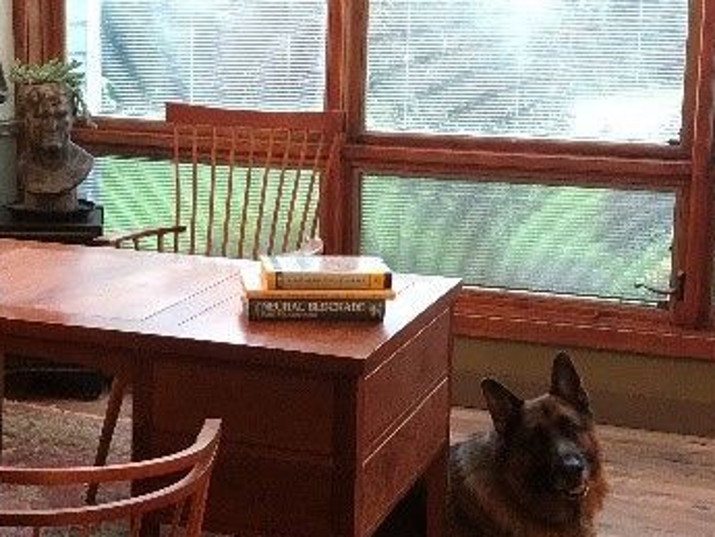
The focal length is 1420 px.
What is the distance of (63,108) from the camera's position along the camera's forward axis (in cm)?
460

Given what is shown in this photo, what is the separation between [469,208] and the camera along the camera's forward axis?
468 cm

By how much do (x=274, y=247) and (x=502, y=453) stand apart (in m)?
1.11

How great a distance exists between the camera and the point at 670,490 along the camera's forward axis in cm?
396

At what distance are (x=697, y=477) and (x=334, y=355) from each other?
1.97 m

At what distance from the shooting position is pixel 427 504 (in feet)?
10.3

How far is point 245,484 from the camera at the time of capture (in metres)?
2.51

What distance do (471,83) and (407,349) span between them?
2054 mm

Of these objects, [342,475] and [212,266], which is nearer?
[342,475]

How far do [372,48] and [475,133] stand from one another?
0.45 meters

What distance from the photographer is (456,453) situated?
3.34m

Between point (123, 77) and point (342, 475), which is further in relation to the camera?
point (123, 77)

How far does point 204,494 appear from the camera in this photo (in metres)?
1.99

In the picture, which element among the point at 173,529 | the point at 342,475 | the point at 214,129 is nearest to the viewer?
the point at 173,529

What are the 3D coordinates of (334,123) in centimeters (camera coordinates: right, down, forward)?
(-7, -40, 393)

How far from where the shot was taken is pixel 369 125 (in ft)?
15.7

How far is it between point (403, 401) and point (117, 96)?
2.65 m

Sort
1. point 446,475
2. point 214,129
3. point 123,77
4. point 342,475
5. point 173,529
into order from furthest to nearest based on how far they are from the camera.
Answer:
point 123,77 → point 214,129 → point 446,475 → point 342,475 → point 173,529

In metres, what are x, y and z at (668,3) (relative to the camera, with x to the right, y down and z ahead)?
(0.93, -0.80, 4.39)

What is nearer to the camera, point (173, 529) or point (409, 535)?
point (173, 529)

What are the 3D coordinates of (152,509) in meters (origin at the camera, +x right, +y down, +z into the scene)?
(-0.27, 0.32, 1.85)

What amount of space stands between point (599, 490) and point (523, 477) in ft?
0.61

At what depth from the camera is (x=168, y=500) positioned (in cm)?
188
